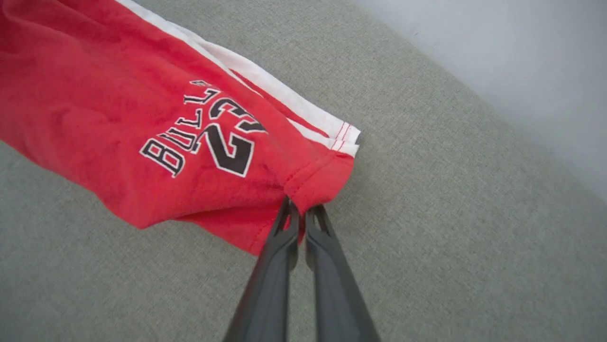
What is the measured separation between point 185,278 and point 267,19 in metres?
0.27

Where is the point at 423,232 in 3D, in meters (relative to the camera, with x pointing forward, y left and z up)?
(0.201, -0.106, -0.053)

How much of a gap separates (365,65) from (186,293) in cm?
27.1

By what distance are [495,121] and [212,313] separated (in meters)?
0.34

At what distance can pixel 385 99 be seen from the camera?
0.24 meters

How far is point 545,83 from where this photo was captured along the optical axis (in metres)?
0.29

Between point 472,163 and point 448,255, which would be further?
point 472,163

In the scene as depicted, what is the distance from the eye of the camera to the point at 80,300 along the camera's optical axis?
0.547ft

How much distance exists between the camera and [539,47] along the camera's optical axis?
0.27 m

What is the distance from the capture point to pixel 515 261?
0.21m

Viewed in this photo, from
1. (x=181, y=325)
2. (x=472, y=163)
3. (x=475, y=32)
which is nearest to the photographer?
(x=181, y=325)

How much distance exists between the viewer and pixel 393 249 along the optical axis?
193mm

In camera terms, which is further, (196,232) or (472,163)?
(472,163)

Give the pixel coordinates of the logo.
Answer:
(203, 137)

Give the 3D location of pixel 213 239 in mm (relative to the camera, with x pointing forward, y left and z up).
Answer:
(180, 68, -53)

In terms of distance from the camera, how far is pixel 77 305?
0.545ft

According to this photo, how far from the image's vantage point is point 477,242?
206 millimetres

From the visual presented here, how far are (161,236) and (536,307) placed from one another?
328mm
